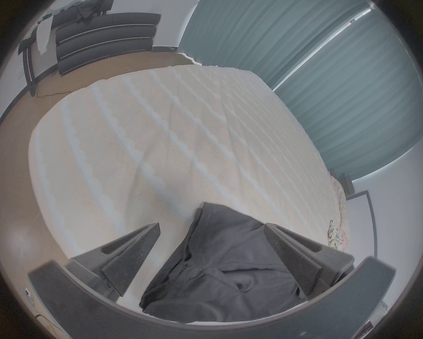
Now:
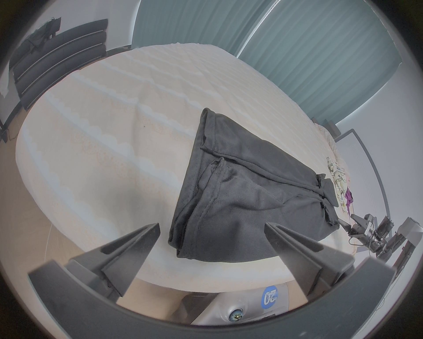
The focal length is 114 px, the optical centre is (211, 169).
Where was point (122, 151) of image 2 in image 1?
[117, 217]
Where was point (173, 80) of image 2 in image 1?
[190, 126]
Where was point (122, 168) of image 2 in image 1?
[115, 233]
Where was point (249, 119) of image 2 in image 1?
[255, 188]
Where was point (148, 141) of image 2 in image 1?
[141, 211]
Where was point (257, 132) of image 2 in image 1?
[257, 206]
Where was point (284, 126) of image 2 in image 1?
[295, 190]
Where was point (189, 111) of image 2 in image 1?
[192, 177]
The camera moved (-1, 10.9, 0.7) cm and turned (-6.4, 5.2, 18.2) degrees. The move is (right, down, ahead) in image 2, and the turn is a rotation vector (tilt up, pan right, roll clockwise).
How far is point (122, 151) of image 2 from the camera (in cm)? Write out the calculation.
Same point in image 1: (117, 217)
Lens distortion: too large to triangulate
Depth ≈ 11.0 cm
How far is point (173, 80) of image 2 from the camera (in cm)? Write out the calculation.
Same point in image 1: (190, 126)
Lens distortion: too large to triangulate
Depth ≈ 21.6 cm
